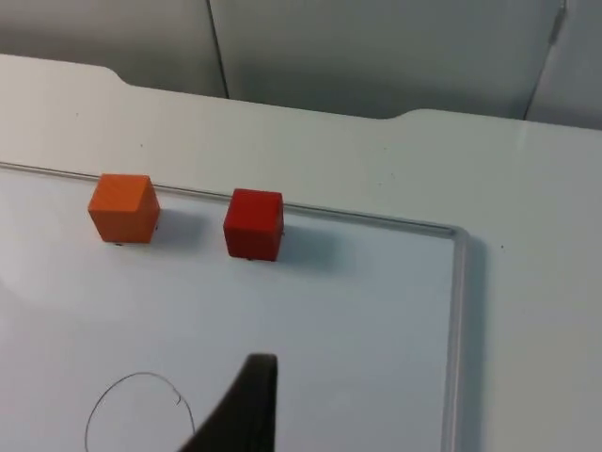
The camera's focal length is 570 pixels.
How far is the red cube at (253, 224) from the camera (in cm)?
57.0
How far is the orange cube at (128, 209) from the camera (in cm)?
58.6
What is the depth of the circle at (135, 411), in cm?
48.5
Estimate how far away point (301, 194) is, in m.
0.634
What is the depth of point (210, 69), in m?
0.785
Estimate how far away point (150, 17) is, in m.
0.742
